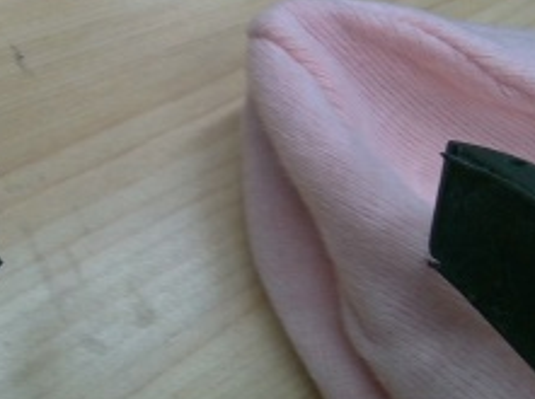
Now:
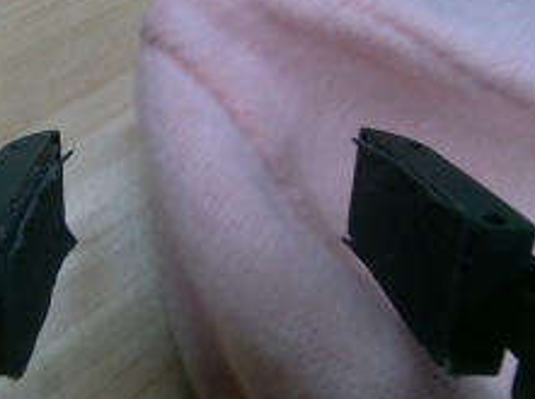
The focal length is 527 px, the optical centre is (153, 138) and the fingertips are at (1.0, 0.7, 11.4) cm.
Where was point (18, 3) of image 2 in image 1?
[123, 27]
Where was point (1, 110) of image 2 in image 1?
[109, 103]
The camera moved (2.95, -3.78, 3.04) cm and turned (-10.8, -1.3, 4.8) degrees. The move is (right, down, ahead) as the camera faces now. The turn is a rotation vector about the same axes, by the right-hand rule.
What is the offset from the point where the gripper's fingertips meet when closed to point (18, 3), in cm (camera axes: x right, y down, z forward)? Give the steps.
Match in image 1: (123, 27)
Lens distortion: small
Without the rotation = (123, 27) rotated by (10.8, 1.3, -4.8) degrees = (120, -79)
Shift in x = 120 - 18 = 102 px
Pixels from centre = 120 - 153 = -33 px
Depth = (focal length * move right - pixels from centre * move ahead) / shift = (527 * 2.95 - (-33) * 3.04) / 102 = (1554.65 - (-100.32)) / 102 = 1654.97 / 102 = 16.2 cm
Right of the camera = (x - centre x) * depth / focal length = (18 - 153) * 16.2 / 527 = -4.1 cm
Down from the camera = (y - centre y) * depth / focal length = (3 - 138) * 16.2 / 527 = -4.1 cm
Offset = (right, down, depth) - fingertips = (-4.1, -4.1, 16.2) - (1.0, 0.7, 11.4) = (-5.1, -4.8, 4.8) cm
Between the fingers? no
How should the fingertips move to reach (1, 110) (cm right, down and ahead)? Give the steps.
Match in image 1: (109, 103)
Lens distortion: small
Without the rotation = (109, 103) rotated by (10.8, 1.3, -4.8) degrees = (113, 4)
Shift in x = 113 - 1 = 112 px
Pixels from centre = 113 - 153 = -40 px
Depth = (focal length * move right - pixels from centre * move ahead) / shift = (527 * 2.95 - (-40) * 3.04) / 112 = (1554.65 - (-121.6)) / 112 = 1676.25 / 112 = 15.0 cm
Right of the camera = (x - centre x) * depth / focal length = (1 - 153) * 15.0 / 527 = -4.3 cm
Down from the camera = (y - centre y) * depth / focal length = (110 - 138) * 15.0 / 527 = -0.8 cm
Offset = (right, down, depth) - fingertips = (-4.3, -0.8, 15.0) - (1.0, 0.7, 11.4) = (-5.3, -1.5, 3.6) cm
Between the fingers? no
